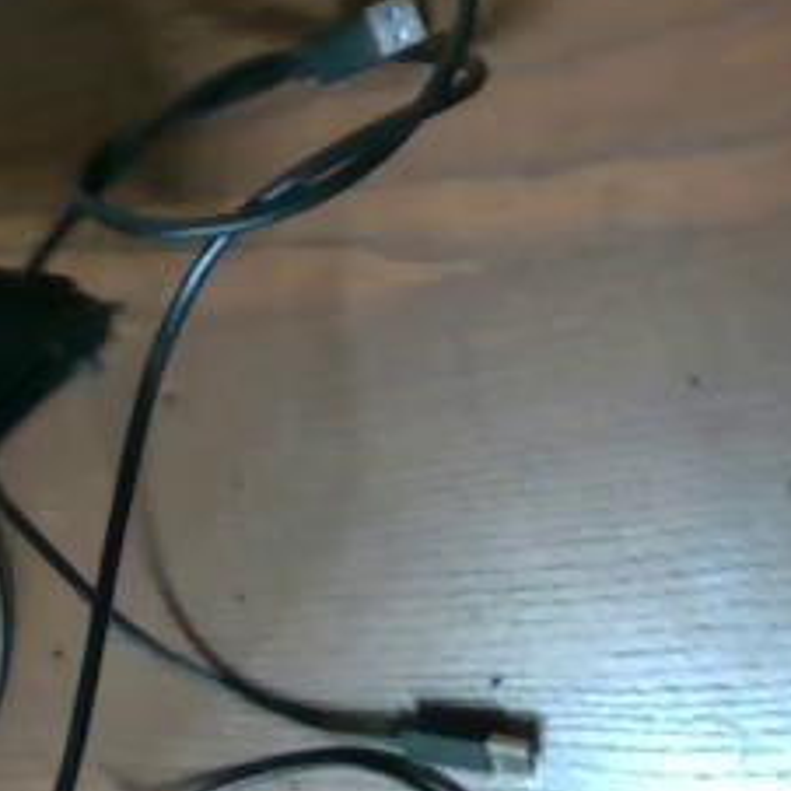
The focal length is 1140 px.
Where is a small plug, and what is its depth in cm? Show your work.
Pixel: (467, 736)
Endpoints: (396, 729), (539, 744)
Size in the image = sqrt((539 - 396)^2 + (744 - 729)^2) = 144 px
True size: about 4.4 cm
Depth = focal length * true size / size in the image = 1140 * 4.4 / 144 = 34.8 cm
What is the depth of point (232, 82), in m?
0.31
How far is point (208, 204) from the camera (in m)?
0.33
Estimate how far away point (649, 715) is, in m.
0.32
